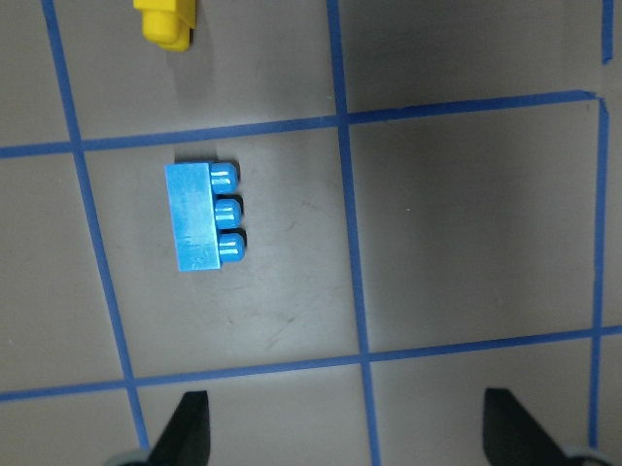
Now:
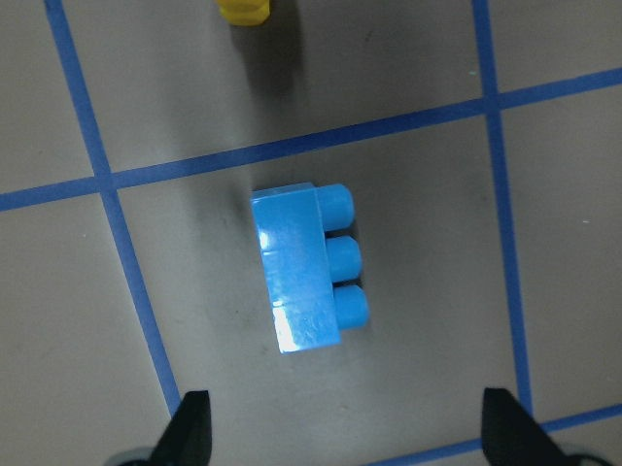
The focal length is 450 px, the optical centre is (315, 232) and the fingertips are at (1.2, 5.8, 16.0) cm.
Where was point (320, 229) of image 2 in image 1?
[209, 192]
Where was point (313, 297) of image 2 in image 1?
[202, 236]
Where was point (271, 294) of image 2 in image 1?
[175, 232]
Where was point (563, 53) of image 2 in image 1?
[394, 89]
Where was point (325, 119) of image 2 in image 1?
[225, 118]
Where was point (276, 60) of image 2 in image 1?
[195, 76]
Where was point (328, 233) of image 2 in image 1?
[217, 195]
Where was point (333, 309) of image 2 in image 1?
[216, 245]
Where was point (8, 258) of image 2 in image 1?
[8, 192]
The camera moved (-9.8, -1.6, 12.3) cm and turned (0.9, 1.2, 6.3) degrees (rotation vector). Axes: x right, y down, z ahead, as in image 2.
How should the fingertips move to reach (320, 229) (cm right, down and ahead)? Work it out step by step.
Match in image 1: (209, 192)
Lens distortion: small
With the camera's turn undone = (209, 192) rotated by (-0.9, -1.2, -6.3) degrees = (196, 211)
Parallax in x = 196 - 320 = -124 px
Pixels from centre = 196 - 315 = -119 px
Depth = (focal length * move right - pixels from centre * move ahead) / parallax = (450 * (-9.8) - (-119) * 12.3) / (-124) = (-4410 - (-1463.7)) / (-124) = -2946.3 / (-124) = 23.8 cm
Right of the camera = (x - centre x) * depth / focal length = (320 - 315) * 23.8 / 450 = 0.3 cm
Down from the camera = (y - centre y) * depth / focal length = (229 - 232) * 23.8 / 450 = -0.2 cm
Offset = (right, down, depth) - fingertips = (0.3, -0.2, 23.8) - (1.2, 5.8, 16.0) = (-0.9, -6.0, 7.8) cm
Between the fingers? no
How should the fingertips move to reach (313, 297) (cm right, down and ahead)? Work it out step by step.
Match in image 1: (202, 236)
Lens distortion: small
With the camera's turn undone = (202, 236) rotated by (-0.9, -1.2, -6.3) degrees = (193, 256)
Parallax in x = 193 - 313 = -120 px
Pixels from centre = 193 - 315 = -122 px
Depth = (focal length * move right - pixels from centre * move ahead) / parallax = (450 * (-9.8) - (-122) * 12.3) / (-120) = (-4410 - (-1500.6)) / (-120) = -2909.4 / (-120) = 24.2 cm
Right of the camera = (x - centre x) * depth / focal length = (313 - 315) * 24.2 / 450 = -0.1 cm
Down from the camera = (y - centre y) * depth / focal length = (297 - 232) * 24.2 / 450 = 3.5 cm
Offset = (right, down, depth) - fingertips = (-0.1, 3.5, 24.2) - (1.2, 5.8, 16.0) = (-1.3, -2.3, 8.2) cm
Between the fingers? no
